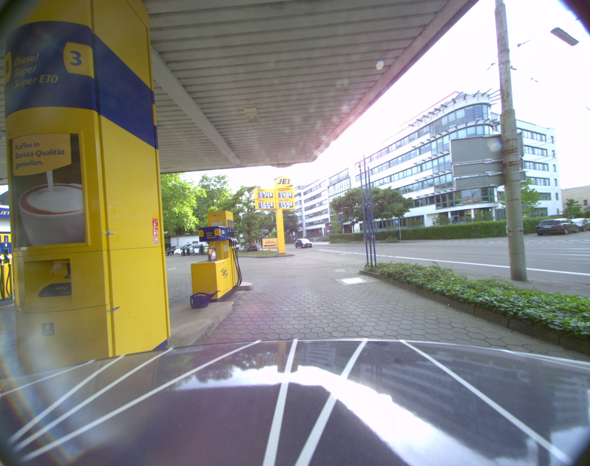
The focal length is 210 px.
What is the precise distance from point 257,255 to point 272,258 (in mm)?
2510

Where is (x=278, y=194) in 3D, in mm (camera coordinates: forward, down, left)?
(20839, -4078, 1793)

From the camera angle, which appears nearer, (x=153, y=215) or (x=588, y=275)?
(x=153, y=215)

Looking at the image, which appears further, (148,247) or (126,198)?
(148,247)

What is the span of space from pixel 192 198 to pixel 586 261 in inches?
1693

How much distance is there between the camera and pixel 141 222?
247 cm

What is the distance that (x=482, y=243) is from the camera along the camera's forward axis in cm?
1966

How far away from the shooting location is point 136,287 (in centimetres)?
234

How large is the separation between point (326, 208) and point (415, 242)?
4275 centimetres

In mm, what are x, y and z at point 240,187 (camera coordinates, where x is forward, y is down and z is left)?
(27039, -6191, 7304)

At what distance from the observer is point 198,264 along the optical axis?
16984mm

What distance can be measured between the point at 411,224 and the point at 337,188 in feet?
90.9

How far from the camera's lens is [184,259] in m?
23.0

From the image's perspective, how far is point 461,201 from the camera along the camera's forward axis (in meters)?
33.7

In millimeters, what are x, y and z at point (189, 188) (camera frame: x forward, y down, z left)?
(35494, -7995, 18364)

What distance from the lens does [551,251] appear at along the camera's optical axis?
39.2 ft

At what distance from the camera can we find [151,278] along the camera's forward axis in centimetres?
257

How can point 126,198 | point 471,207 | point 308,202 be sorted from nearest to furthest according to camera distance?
point 126,198, point 471,207, point 308,202

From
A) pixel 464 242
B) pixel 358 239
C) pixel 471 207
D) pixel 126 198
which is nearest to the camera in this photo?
pixel 126 198

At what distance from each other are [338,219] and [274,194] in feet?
142

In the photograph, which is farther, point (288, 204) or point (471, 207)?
point (471, 207)

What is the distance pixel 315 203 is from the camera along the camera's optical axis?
74.6m

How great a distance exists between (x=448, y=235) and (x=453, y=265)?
19.9 metres
